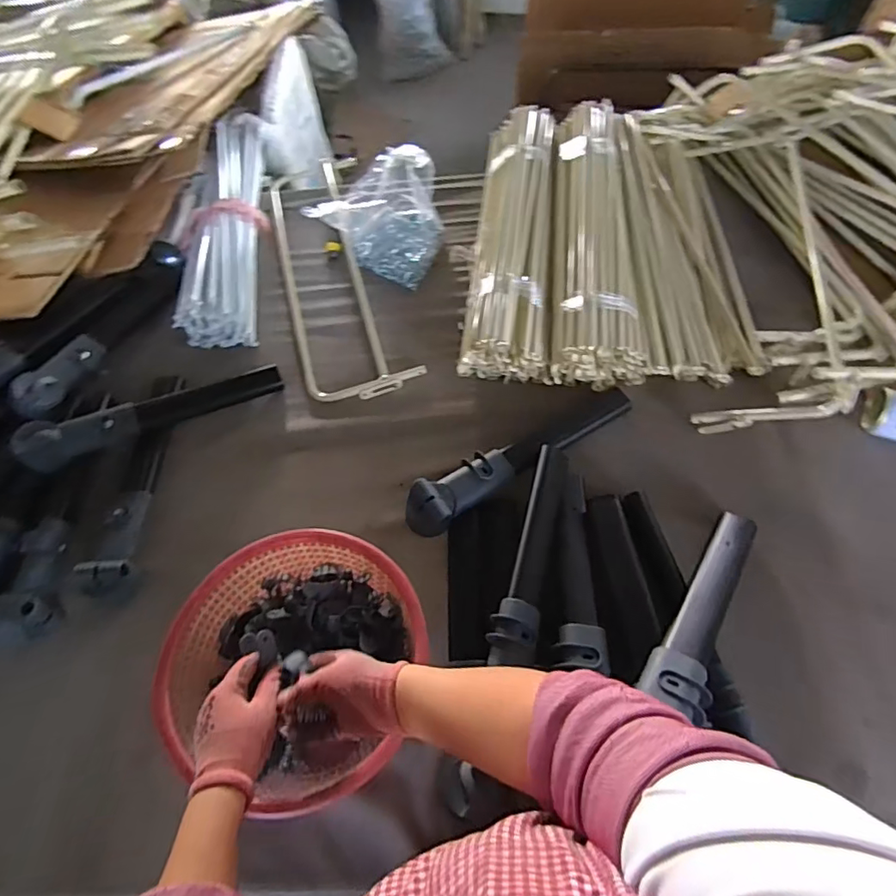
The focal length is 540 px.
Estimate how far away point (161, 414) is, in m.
0.846
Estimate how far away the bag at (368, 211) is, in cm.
106.9
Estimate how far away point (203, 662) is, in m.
0.608
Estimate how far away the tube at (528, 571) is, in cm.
70.6
